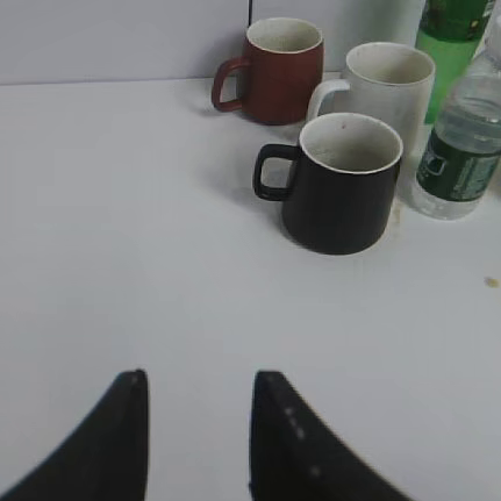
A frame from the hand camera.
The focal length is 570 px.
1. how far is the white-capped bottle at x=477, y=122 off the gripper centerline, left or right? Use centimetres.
Right 22.1 centimetres.
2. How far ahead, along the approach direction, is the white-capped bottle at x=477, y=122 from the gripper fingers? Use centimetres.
35.5 centimetres.
